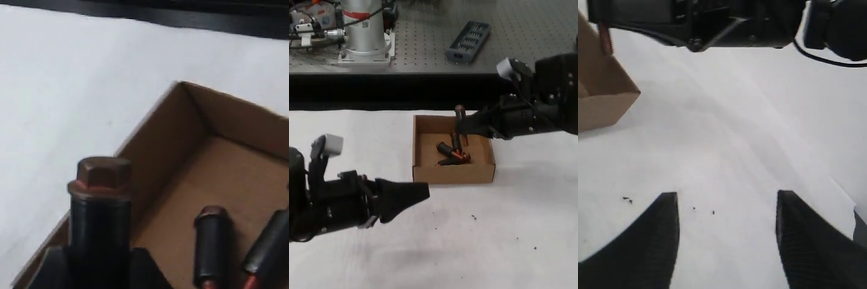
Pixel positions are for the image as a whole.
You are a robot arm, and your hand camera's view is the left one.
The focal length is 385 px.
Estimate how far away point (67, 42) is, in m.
0.401
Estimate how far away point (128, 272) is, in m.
0.099
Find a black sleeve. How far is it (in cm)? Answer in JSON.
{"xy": [99, 241], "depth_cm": 10.0}
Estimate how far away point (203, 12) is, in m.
0.308
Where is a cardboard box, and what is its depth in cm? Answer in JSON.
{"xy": [154, 150], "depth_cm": 23.5}
